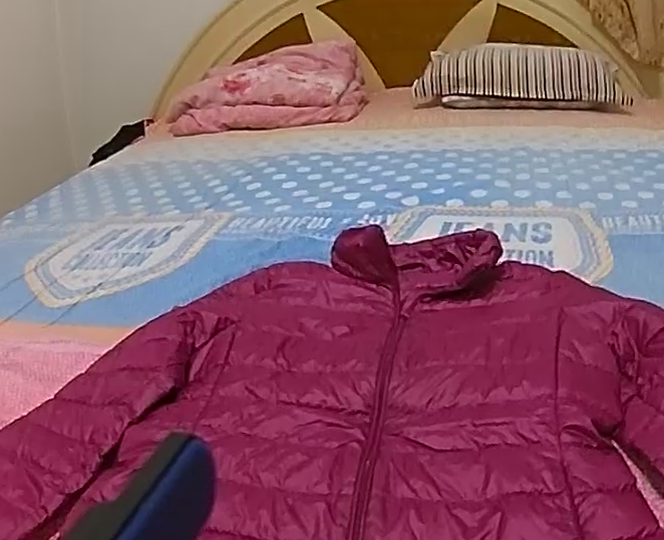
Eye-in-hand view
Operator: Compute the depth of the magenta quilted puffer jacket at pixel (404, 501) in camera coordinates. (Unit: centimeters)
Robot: approximately 38.0 centimeters
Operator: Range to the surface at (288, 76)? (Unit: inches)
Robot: approximately 68.0 inches
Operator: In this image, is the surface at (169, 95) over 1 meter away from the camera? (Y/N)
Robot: Y
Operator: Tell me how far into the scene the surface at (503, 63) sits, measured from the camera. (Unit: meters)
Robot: approximately 1.643 meters
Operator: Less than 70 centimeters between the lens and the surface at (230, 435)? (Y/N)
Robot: Y
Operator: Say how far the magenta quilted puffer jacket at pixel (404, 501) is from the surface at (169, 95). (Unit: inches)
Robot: approximately 83.2 inches
